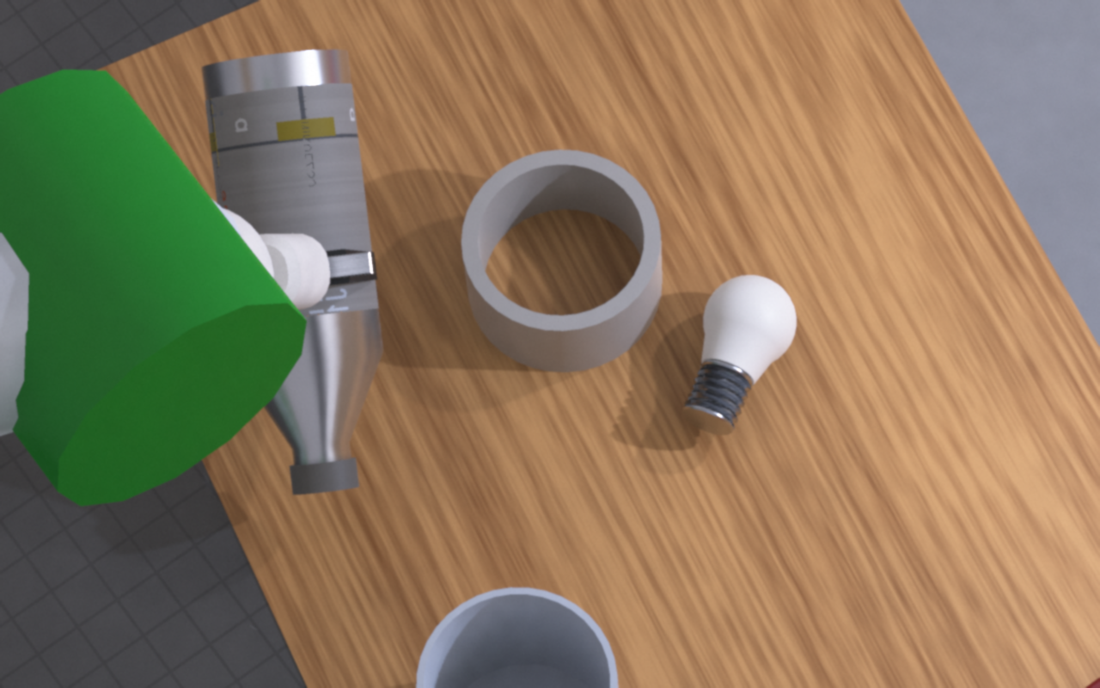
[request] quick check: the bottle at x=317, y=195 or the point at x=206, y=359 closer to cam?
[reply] The point at x=206, y=359.
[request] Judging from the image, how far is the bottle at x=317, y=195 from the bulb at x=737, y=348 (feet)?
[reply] 0.7 ft.
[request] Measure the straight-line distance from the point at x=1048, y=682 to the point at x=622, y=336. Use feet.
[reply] 0.8 ft.
